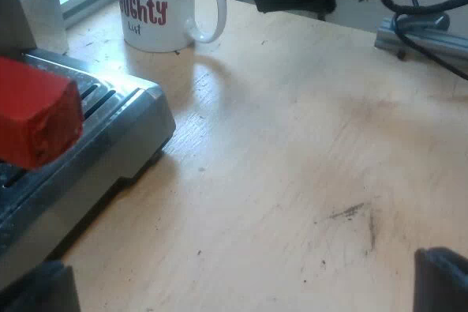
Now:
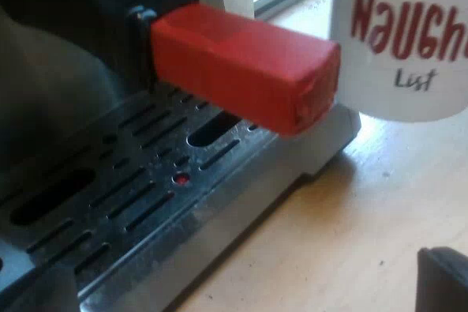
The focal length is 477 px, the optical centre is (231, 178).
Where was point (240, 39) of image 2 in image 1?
out of view
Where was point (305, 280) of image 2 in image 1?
[128, 281]
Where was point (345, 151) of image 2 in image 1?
[164, 150]
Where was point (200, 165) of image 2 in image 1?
[4, 182]
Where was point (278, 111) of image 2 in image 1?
[17, 148]
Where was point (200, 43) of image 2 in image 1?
out of view
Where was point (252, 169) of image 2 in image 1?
[62, 180]
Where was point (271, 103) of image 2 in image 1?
[8, 140]
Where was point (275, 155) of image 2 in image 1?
[86, 163]
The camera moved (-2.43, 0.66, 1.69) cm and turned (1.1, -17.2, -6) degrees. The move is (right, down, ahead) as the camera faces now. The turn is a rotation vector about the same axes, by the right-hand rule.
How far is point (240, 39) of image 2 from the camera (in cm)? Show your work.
Match in image 1: out of view, so can't triangulate
Depth by eye ≈ 11.5 cm
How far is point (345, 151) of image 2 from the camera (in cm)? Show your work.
Match in image 1: (164, 150)
Lens distortion: small
Corrected for the turn = (164, 150) rotated by (-1.1, 17.2, 6) degrees = (311, 160)
Shift in x = 311 - 345 = -34 px
Pixels from centre = 311 - 231 = 80 px
Depth = (focal length × move right - pixels from centre × move ahead) / shift = (477 × (-2.43) - 80 × 1.69) / (-34) = (-1159.11 - 135.2) / (-34) = -1294.31 / (-34) = 38.1 cm
